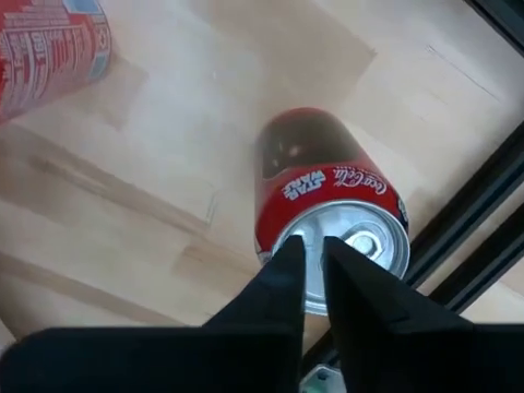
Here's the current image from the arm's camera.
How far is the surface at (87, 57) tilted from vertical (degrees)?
0

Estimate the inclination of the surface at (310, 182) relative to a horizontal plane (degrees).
72

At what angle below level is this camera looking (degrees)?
63

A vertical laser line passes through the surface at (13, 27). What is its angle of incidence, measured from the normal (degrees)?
87

